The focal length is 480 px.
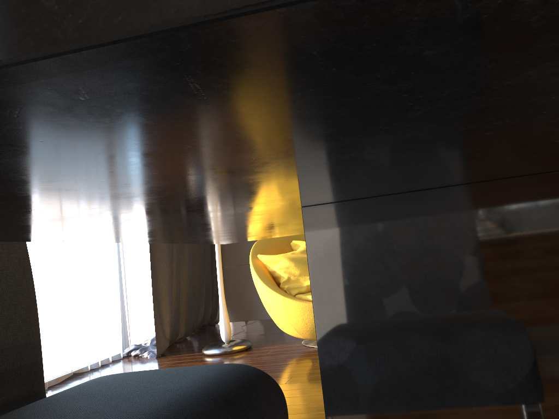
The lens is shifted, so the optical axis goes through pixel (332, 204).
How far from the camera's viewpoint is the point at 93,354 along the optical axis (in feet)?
12.5

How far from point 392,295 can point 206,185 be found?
0.28m

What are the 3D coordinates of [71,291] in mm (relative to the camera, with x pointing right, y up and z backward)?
(-1980, -660, -3648)

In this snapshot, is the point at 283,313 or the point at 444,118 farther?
the point at 283,313

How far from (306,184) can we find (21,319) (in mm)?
752

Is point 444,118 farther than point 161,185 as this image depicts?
No

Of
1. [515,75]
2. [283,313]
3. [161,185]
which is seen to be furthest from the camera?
[283,313]

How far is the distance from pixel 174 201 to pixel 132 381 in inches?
20.2

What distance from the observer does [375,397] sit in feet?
1.84

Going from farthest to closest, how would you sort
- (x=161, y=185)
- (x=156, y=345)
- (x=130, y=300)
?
(x=130, y=300) → (x=156, y=345) → (x=161, y=185)

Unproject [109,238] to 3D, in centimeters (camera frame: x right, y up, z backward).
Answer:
(-32, -5, -70)

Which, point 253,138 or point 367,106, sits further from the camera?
point 253,138

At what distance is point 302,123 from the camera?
9.3 inches

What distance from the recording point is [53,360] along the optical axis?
3.33 meters

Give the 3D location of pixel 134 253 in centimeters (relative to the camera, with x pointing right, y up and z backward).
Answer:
(-190, -47, -461)

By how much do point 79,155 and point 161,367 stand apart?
3.70 metres

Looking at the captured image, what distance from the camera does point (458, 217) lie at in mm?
559

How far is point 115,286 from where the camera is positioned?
419 centimetres

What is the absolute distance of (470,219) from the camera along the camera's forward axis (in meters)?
0.56

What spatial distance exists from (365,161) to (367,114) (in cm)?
12

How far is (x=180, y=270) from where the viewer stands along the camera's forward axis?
16.3ft

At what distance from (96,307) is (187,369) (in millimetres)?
3501

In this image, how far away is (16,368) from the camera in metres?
0.86
